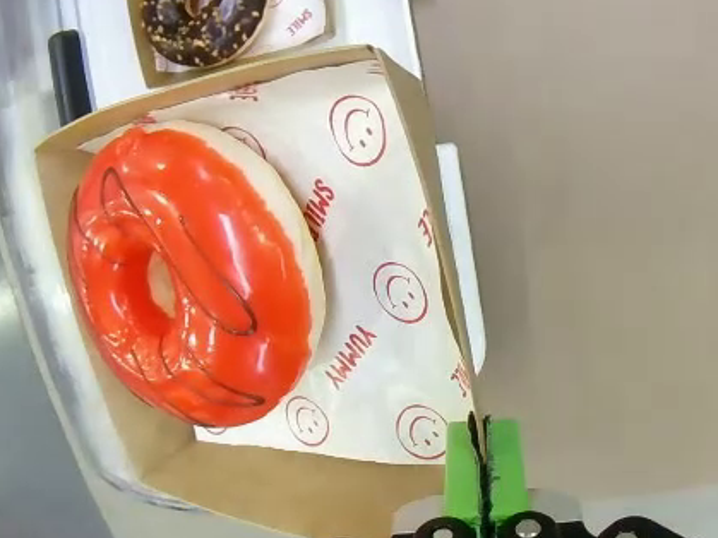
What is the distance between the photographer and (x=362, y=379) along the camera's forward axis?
7.20 inches

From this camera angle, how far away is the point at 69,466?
1.839 metres

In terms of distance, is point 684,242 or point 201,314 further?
point 684,242

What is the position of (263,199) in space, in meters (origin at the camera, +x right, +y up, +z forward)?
(-0.023, 0.016, 0.146)

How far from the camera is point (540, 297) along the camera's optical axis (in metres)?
0.425

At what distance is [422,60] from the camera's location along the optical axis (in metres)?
0.392

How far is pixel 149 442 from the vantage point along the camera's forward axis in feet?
0.729

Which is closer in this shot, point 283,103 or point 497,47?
point 283,103

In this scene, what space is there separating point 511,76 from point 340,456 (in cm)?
28.1

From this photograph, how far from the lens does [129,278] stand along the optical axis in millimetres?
168

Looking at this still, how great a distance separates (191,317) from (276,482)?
7.9 cm

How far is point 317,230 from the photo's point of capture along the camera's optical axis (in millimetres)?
167

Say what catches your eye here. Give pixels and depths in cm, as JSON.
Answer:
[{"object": "red donut", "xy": [192, 273], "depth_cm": 14.8}]

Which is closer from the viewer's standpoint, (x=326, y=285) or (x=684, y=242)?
(x=326, y=285)

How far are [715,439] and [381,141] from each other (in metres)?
0.429

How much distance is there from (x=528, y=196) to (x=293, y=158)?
0.277 meters

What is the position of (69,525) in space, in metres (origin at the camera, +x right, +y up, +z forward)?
(-1.072, -0.908, 1.953)

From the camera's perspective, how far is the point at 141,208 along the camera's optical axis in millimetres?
150
